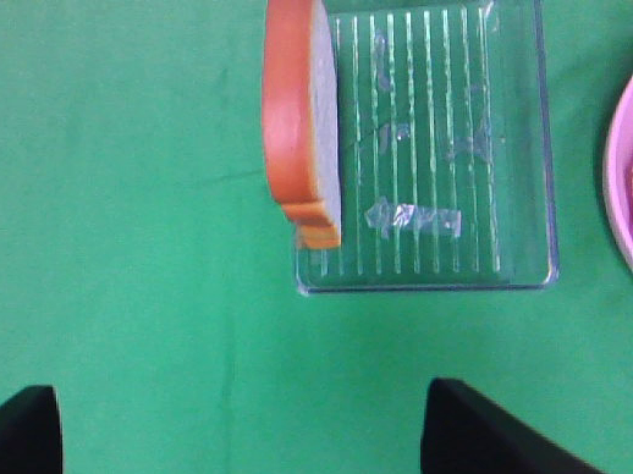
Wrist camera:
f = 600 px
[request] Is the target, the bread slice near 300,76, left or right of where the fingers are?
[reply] right
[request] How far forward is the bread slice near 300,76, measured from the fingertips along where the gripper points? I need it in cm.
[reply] 16.0 cm
